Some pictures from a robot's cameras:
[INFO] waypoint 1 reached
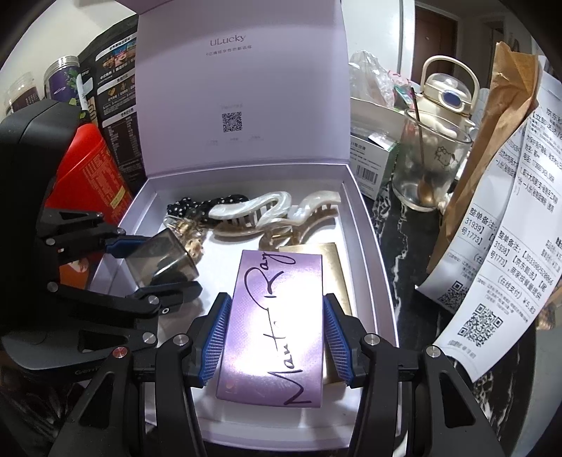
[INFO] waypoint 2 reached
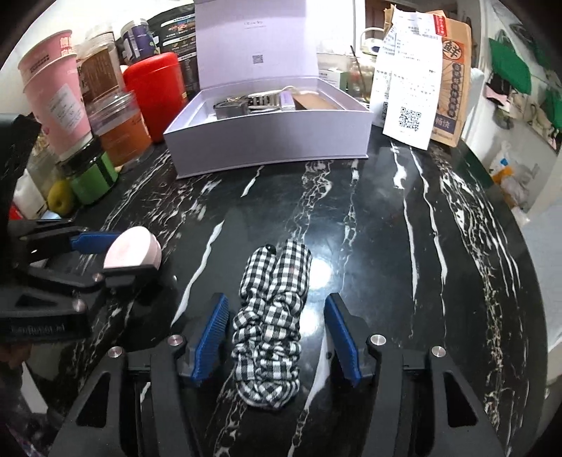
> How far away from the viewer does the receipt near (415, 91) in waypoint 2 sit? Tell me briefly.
Its depth is about 211 millimeters.
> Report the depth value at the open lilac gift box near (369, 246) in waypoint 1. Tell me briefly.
Close to 148 millimeters.
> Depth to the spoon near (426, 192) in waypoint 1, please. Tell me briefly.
It's about 217 millimeters away.
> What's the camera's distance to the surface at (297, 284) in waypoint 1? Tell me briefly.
I'd say 119 millimeters.
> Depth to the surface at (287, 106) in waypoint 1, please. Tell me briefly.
171 millimeters or so.
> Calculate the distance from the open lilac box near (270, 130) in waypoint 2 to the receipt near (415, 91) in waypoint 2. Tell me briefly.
~235 millimeters
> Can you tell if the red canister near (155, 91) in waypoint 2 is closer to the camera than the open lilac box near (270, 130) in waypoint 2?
No.
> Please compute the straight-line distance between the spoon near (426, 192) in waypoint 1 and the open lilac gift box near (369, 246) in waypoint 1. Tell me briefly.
Somewhere around 151 millimeters.
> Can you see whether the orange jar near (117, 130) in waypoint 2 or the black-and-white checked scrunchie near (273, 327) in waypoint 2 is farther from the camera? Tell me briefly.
That's the orange jar.
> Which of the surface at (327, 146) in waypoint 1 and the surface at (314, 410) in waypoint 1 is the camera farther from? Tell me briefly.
The surface at (327, 146) in waypoint 1 is the more distant one.
